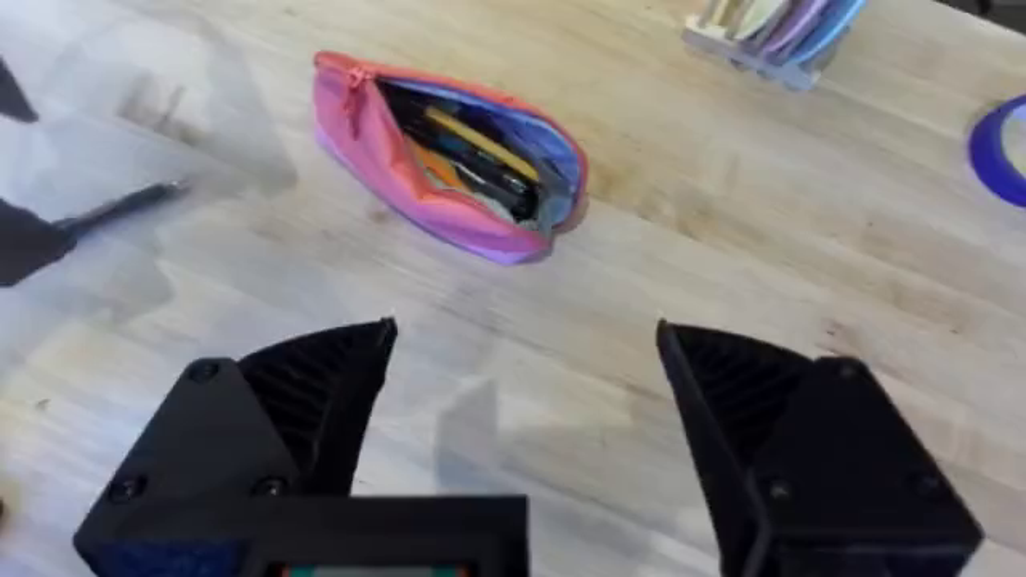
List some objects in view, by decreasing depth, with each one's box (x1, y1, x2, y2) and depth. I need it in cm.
1. blue tape roll: [970, 96, 1026, 207], 49.6 cm
2. black pen: [55, 180, 191, 239], 45.7 cm
3. yellow pencil: [425, 106, 540, 183], 45.2 cm
4. pink pencil case: [314, 51, 588, 264], 40.4 cm

